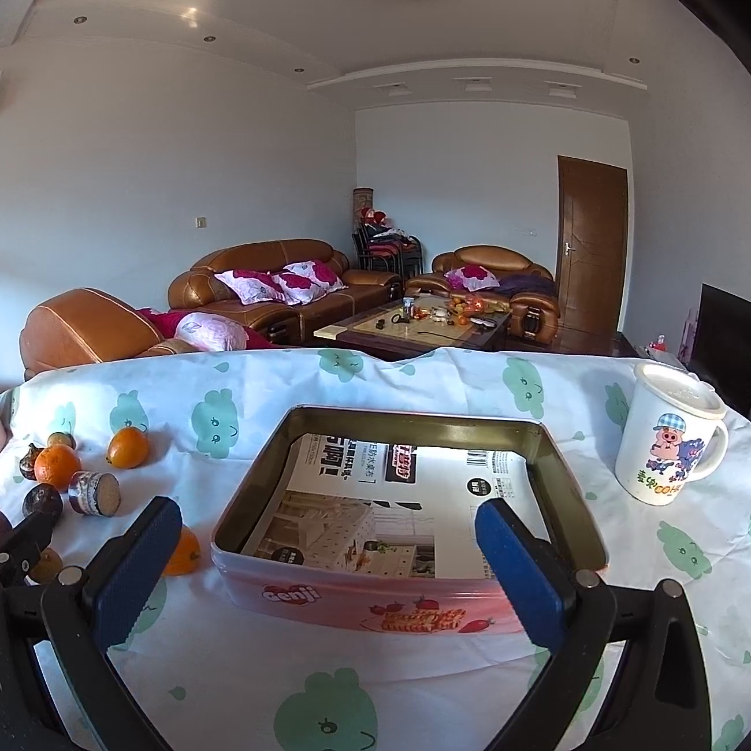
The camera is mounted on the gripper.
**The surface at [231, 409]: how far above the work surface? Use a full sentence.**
The surface at [231, 409] is 2.9 centimetres above the work surface.

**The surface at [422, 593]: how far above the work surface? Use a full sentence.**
The surface at [422, 593] is 3.8 centimetres above the work surface.

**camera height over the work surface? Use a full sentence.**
The camera is 17.5 centimetres above the work surface.

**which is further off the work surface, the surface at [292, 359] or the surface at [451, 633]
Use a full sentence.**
Of the surface at [292, 359] and the surface at [451, 633], the surface at [292, 359] is higher.

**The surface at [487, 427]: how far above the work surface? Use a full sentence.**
The surface at [487, 427] is 3.5 centimetres above the work surface.

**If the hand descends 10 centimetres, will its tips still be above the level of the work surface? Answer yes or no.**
No

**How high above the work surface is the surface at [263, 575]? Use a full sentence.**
The surface at [263, 575] is 3.7 centimetres above the work surface.

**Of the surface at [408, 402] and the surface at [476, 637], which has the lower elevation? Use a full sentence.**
Of the surface at [408, 402] and the surface at [476, 637], the surface at [476, 637] is lower.

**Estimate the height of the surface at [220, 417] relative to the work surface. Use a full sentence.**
Relative to the work surface, the height of the surface at [220, 417] is 2.4 centimetres.

